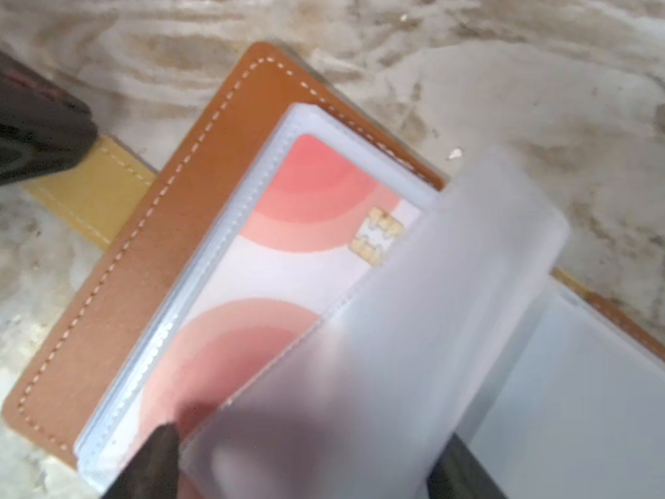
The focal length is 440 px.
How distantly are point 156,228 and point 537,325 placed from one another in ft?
0.30

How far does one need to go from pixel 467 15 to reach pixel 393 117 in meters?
0.03

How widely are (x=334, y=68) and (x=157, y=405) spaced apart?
0.287 ft

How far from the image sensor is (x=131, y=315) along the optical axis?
0.10 m

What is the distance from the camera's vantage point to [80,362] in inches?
3.96

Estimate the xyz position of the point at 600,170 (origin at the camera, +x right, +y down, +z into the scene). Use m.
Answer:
(0.071, -0.020, 0.120)

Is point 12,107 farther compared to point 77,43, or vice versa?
point 77,43

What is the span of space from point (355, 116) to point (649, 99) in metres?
0.08

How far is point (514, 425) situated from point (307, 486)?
4.9 cm

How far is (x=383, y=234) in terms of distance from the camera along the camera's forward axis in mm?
104

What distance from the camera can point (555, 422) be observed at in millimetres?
111

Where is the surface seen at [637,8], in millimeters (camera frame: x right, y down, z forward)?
(83, -62, 119)

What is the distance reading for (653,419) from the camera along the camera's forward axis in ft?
0.38

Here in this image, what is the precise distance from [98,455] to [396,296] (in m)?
0.08

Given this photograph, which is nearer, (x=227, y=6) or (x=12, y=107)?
(x=12, y=107)

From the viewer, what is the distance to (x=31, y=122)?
7.7 cm

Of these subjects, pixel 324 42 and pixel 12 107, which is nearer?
pixel 12 107

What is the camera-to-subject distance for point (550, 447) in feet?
0.36

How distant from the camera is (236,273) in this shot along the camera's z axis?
0.10 metres

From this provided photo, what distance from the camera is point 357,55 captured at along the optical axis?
0.11m

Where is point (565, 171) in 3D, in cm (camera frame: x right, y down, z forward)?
(6.1, -2.0, 11.9)
